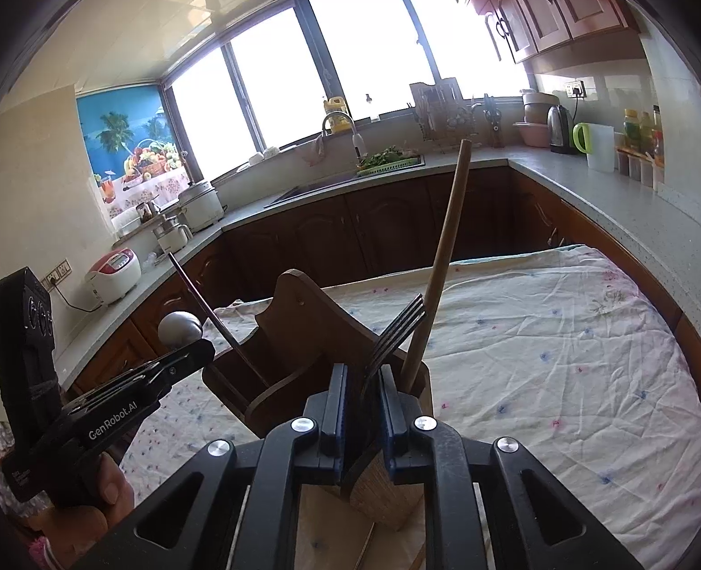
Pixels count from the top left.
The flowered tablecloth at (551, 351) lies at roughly 0.236 m from the camera.
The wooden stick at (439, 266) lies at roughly 0.096 m from the camera.
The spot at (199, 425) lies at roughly 0.298 m from the camera.
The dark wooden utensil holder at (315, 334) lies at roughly 0.155 m from the camera.
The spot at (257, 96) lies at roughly 1.593 m from the camera.
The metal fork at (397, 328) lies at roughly 0.109 m from the camera.
